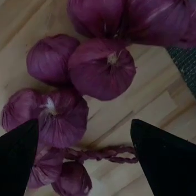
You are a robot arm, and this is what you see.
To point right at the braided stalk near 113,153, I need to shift 5 cm right and 11 cm down.
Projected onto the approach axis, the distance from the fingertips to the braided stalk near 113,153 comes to 12 cm.
